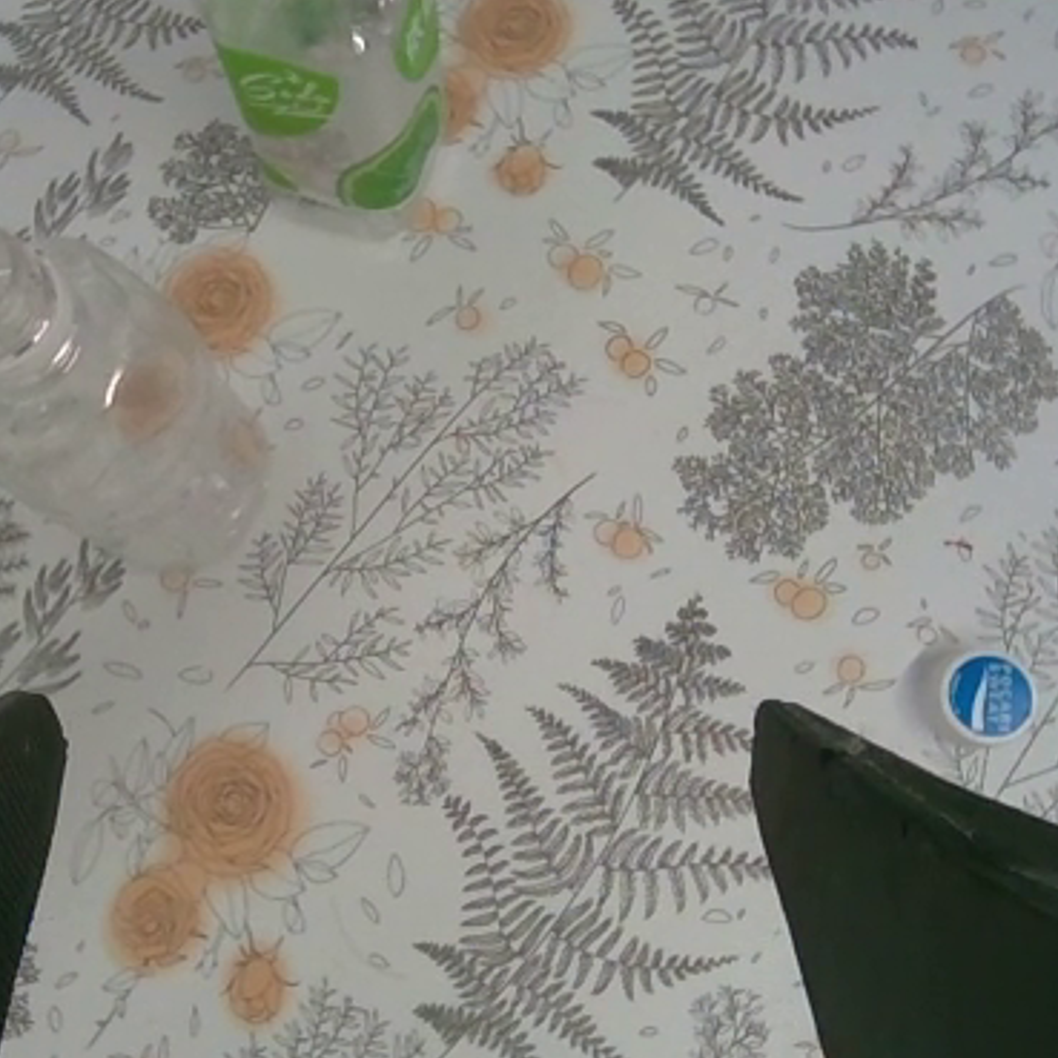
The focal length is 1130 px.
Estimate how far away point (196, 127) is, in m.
0.407
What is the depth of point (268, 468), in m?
0.369
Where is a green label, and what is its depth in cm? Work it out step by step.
Location: (291, 101)
Opposite edges: (234, 87), (331, 114)
Apparent size = √((331 − 234)² + (114 − 87)²) = 101 px
True size ≈ 3.0 cm
Depth = focal length × true size / apparent size = 1130 × 3.0 / 101 = 33.6 cm
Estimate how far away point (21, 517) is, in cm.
38.5
